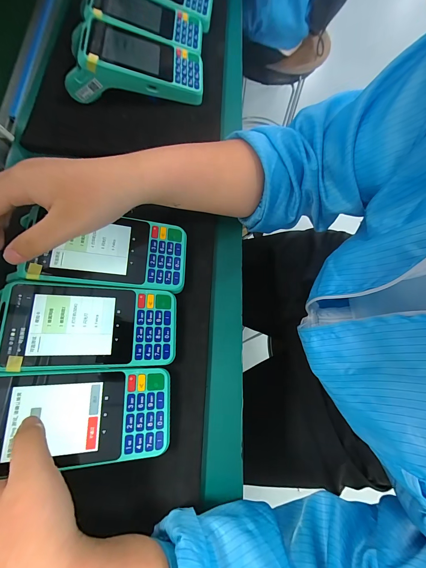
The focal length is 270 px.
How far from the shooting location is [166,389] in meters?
0.243

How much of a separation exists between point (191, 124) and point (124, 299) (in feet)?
0.889

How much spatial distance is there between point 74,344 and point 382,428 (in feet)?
0.798

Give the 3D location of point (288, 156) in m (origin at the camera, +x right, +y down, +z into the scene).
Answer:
(0.079, -0.133, 0.277)

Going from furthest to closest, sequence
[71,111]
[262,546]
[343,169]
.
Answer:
[71,111], [343,169], [262,546]

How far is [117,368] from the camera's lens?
0.772ft

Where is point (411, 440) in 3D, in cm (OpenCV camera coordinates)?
(12.1, 9.6, 16.3)

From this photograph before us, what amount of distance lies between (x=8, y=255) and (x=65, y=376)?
106 millimetres

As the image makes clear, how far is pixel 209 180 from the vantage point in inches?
9.89

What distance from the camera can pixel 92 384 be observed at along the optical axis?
0.227 meters

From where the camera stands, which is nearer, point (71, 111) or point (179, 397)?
point (179, 397)

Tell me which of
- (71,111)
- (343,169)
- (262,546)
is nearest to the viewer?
(262,546)

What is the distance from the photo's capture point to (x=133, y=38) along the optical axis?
1.137 ft

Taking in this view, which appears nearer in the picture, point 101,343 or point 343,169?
point 101,343

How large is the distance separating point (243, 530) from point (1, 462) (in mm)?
187

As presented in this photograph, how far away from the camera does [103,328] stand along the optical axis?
0.788 feet

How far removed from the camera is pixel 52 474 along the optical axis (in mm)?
175

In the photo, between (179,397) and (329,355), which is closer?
(329,355)

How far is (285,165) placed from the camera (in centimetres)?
27.4

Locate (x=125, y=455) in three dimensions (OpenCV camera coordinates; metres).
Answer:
(-0.072, 0.141, 0.219)

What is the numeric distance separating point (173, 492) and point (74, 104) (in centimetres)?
46.5

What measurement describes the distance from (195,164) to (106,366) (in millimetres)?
196

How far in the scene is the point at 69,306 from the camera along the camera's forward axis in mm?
237
